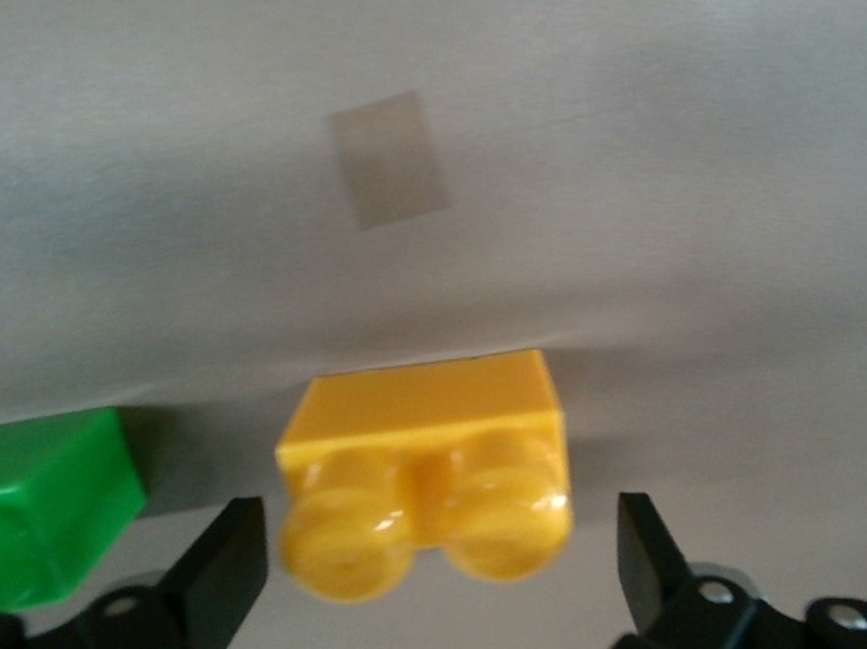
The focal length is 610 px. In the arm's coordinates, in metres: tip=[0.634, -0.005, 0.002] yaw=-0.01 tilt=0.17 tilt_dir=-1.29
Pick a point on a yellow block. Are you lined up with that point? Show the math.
Yellow block: at (431, 484)
Spot straight below the gripper: (444, 484)
Offset right in the image ≈ -0.002 m
Offset up in the image ≈ 0.025 m
Image right, in the arm's axes = (cos(yaw), sin(yaw)) = (cos(-0.01), sin(-0.01)) = (1.000, -0.010)
Image up, in the arm's axes = (-sin(yaw), cos(yaw)) = (0.010, 1.000)
Move = offset right * image right + offset up * image up = -0.002 * (1.000, -0.010) + 0.025 * (0.010, 1.000) = (-0.002, 0.025) m
Goal = tip + move = (0.634, -0.005) + (-0.002, 0.025) = (0.632, 0.020) m
Distance to move = sqrt((-0.002)^2 + 0.025^2) = 0.025 m
Lined up (within 0.02 m)? 0.025 >= 0.02, so no
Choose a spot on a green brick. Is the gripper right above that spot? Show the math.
Green brick: at (44, 525)
Spot straight below the gripper: (444, 484)
Offset right in the image ≈ -0.087 m
Offset up in the image ≈ 0.017 m, ignoring height (the point only appears below the landing spot because of the viewpoint)
Image right, in the arm's axes = (cos(yaw), sin(yaw)) = (cos(-0.01), sin(-0.01)) = (1.000, -0.010)
Image up, in the arm's axes = (-sin(yaw), cos(yaw)) = (0.010, 1.000)
Move = offset right * image right + offset up * image up = -0.087 * (1.000, -0.010) + 0.017 * (0.010, 1.000) = (-0.087, 0.018) m
Goal = tip + move = (0.634, -0.005) + (-0.087, 0.018) = (0.547, 0.013) m
Distance to move = sqrt((-0.087)^2 + 0.018^2) = 0.089 m
Lined up (within 0.02 m)? 0.089 >= 0.02, so no
